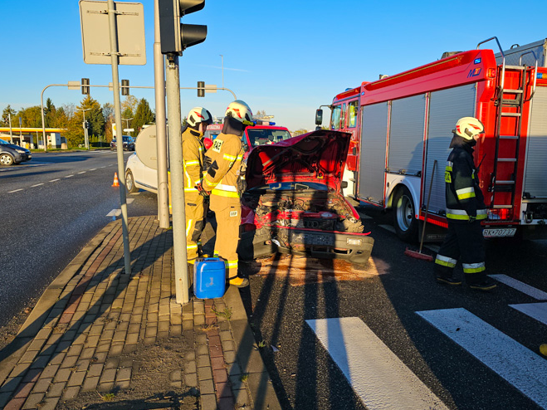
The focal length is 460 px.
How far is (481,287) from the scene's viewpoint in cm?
552

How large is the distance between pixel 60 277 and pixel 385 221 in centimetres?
722

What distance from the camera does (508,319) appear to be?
15.3ft

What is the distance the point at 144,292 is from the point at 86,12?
300cm

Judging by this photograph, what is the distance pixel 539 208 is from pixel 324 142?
3.41 meters

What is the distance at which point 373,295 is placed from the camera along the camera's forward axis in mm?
5445

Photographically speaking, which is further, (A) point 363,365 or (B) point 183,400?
(A) point 363,365

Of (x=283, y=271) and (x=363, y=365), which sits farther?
(x=283, y=271)

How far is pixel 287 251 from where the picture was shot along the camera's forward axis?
21.4 ft

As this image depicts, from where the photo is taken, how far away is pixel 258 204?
691 centimetres

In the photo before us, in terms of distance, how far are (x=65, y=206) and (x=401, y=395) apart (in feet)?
36.2

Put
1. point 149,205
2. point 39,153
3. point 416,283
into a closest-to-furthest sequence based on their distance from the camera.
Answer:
point 416,283
point 149,205
point 39,153

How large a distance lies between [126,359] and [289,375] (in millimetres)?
1245

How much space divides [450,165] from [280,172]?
294 centimetres

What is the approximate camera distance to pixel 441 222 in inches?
282

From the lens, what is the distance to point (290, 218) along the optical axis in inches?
257

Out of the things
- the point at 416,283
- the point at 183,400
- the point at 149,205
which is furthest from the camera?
the point at 149,205

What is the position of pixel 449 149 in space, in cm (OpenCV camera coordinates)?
(276, -86, 706)

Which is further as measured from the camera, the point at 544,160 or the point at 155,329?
the point at 544,160

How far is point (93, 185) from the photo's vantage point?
17.5m

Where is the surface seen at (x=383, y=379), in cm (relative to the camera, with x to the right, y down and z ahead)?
(84, 133, 342)

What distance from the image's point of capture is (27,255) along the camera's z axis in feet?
23.7

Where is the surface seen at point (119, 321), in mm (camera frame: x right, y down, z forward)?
(-1404, 1073, 4327)
